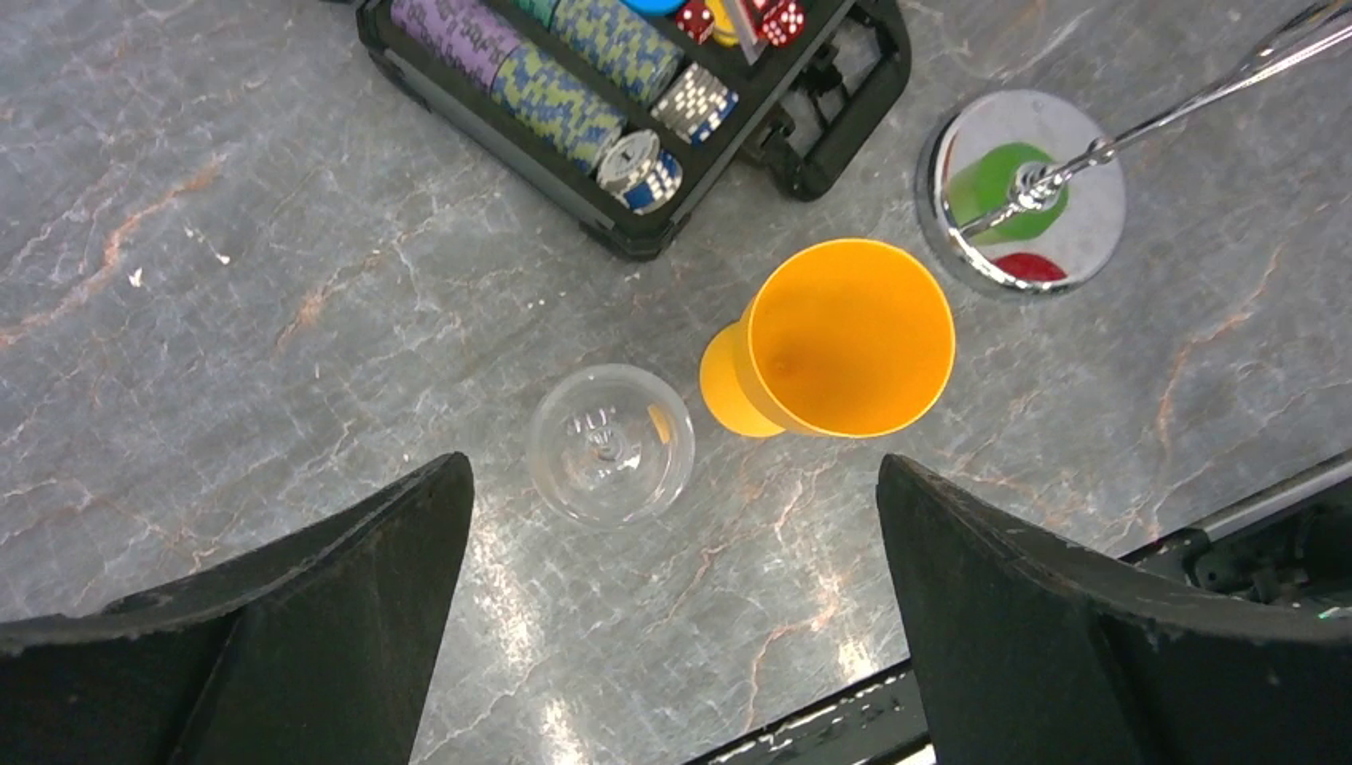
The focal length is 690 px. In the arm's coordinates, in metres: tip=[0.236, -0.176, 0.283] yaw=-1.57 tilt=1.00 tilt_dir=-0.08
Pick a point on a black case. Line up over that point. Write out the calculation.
Black case: pixel (635, 235)
Where the gripper would land: (627, 468)
Error right in the picture: about 0.001 m
Error up in the picture: about 0.128 m
Picture right, in the arm's axes = (cos(yaw), sin(yaw)) = (cos(-1.57), sin(-1.57)) = (0.001, -1.000)
Picture up, in the arm's axes = (-sin(yaw), cos(yaw)) = (1.000, 0.001)
Move = error right * picture right + error up * picture up = 0.001 * (0.001, -1.000) + 0.128 * (1.000, 0.001) = (0.128, -0.001) m
Goal = tip + move = (0.236, -0.176) + (0.128, -0.001) = (0.364, -0.177) m
Length of the move = sqrt(0.128^2 + (-0.001)^2) = 0.128 m
Lined up already (within 0.02 m)? 0.128 >= 0.02, so no
